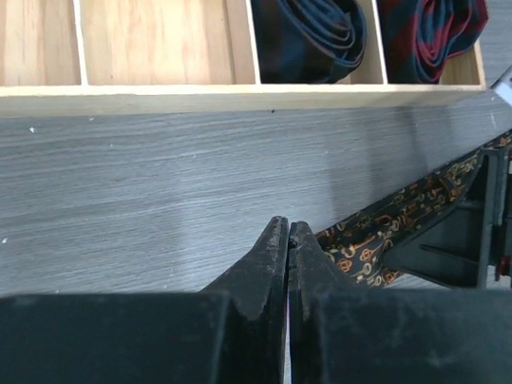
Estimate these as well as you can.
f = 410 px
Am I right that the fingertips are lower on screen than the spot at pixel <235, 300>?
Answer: No
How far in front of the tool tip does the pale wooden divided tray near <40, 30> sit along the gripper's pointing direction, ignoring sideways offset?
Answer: 167 mm
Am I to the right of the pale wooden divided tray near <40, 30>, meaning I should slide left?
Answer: Yes
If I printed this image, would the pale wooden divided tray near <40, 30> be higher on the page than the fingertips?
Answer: Yes
